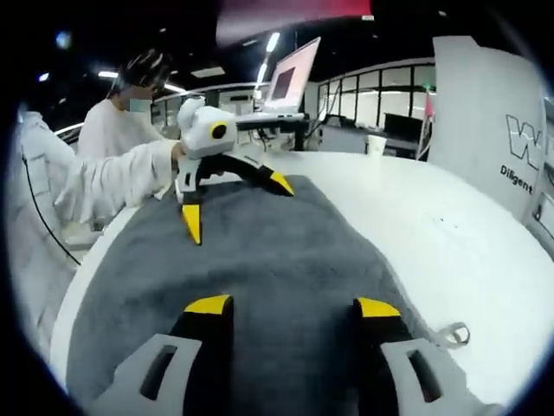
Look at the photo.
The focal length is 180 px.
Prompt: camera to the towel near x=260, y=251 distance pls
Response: The towel near x=260, y=251 sits about 18.2 centimeters away.

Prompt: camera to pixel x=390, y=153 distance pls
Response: Pixel x=390, y=153 sits about 199.0 centimeters away.

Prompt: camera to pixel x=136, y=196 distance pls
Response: Pixel x=136, y=196 sits about 25.7 centimeters away.

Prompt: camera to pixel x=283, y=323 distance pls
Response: Pixel x=283, y=323 sits about 11.6 centimeters away.

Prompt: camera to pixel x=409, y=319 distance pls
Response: Pixel x=409, y=319 sits about 10.7 centimeters away.

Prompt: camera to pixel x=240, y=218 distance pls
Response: Pixel x=240, y=218 sits about 23.3 centimeters away.

